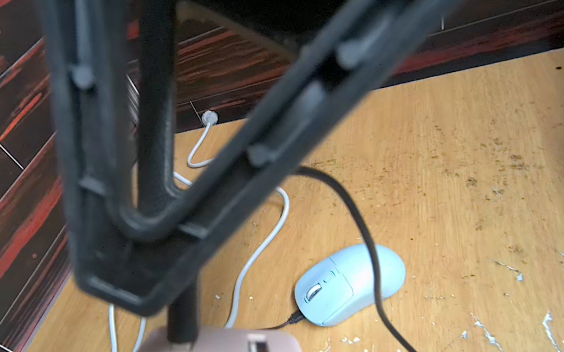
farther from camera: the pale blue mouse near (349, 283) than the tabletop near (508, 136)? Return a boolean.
false

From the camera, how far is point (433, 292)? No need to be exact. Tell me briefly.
The camera is separated from point (433, 292) by 34 centimetres.

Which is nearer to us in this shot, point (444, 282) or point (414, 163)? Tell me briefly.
Weighing point (444, 282) against point (414, 163) for camera distance, the nearer is point (444, 282).

